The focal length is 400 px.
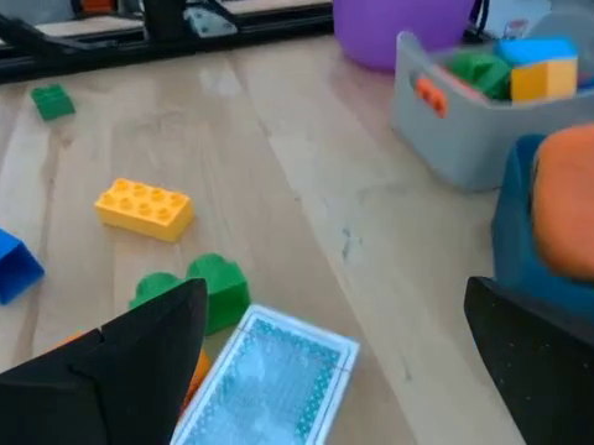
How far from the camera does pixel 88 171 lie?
0.35 m

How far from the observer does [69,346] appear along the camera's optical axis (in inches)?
2.62

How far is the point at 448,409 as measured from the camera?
0.21 m

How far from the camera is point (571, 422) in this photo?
70 millimetres

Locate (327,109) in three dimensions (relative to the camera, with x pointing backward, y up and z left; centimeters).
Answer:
(-41.2, 11.6, -3.1)

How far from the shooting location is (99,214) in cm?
29.5

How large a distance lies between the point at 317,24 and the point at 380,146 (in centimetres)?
26.2

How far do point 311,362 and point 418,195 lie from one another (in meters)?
0.17

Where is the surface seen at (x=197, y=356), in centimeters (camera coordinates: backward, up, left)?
(-9.8, -3.3, 2.4)

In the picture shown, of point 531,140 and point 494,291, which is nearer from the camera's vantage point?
point 494,291

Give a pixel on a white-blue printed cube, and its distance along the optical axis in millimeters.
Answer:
(271, 376), 203 millimeters

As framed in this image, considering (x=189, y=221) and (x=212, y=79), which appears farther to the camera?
(x=212, y=79)

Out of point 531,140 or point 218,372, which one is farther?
point 531,140

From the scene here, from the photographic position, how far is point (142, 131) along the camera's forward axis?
0.39 m

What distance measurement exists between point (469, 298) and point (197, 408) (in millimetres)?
145

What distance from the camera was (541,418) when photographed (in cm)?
7.7

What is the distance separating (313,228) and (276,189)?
0.171 feet

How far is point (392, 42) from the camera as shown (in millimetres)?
430
